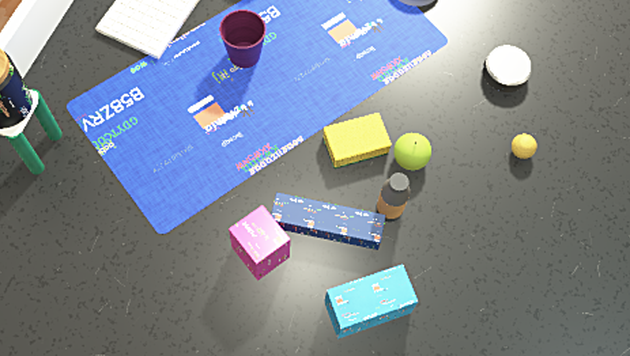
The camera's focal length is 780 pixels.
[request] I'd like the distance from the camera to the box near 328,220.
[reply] The box near 328,220 lies at roughly 1.26 m from the camera.
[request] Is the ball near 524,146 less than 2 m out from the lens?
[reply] Yes.
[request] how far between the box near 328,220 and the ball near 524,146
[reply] Straight-line distance, the box near 328,220 to the ball near 524,146: 0.36 m.
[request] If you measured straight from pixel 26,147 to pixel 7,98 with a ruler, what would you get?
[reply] The distance of pixel 26,147 from pixel 7,98 is about 0.12 m.
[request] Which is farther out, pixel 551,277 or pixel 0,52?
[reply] Of pixel 551,277 and pixel 0,52, the more distant from the viewpoint is pixel 551,277.
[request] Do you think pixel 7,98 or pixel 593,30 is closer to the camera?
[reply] Of pixel 593,30 and pixel 7,98, the one nearer the lens is pixel 7,98.
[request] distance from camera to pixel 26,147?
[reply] Relative to the camera, pixel 26,147 sits at a depth of 1.23 m.
